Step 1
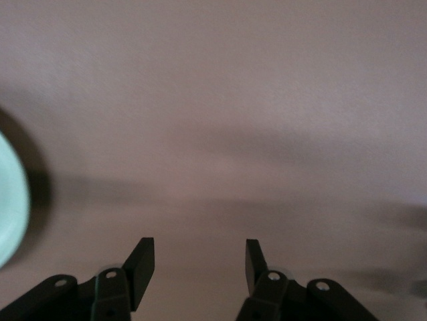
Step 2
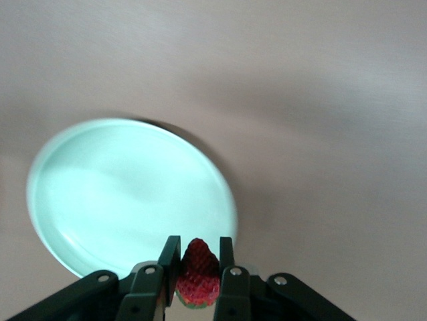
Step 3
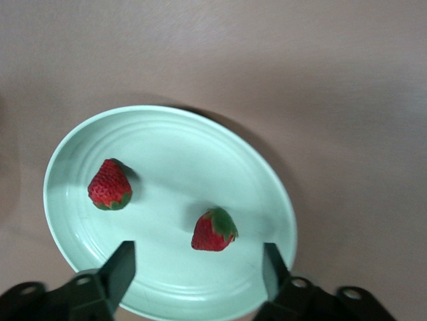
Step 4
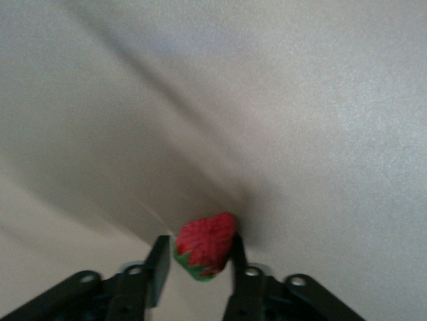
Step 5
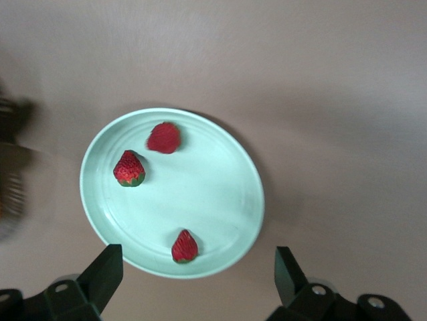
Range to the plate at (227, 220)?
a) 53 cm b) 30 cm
b
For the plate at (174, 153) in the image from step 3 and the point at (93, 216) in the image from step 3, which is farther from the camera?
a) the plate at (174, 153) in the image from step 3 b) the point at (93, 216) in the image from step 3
b
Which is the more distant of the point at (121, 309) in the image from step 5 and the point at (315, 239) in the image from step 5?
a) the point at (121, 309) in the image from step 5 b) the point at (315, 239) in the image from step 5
a
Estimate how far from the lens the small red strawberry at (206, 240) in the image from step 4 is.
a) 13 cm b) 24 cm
a
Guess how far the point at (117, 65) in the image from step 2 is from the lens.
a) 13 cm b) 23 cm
b
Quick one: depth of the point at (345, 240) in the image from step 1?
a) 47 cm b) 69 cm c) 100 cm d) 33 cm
d
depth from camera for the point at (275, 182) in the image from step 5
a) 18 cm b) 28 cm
b
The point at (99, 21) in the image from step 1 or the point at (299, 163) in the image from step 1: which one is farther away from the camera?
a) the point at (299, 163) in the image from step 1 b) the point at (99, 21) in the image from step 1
a
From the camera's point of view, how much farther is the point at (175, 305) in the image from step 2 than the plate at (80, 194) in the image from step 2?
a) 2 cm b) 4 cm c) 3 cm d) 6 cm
d
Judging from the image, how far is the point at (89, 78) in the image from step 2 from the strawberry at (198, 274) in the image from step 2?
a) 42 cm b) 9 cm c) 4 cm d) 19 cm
d
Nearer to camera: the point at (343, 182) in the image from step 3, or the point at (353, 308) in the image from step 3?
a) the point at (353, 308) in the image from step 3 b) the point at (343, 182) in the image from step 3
a
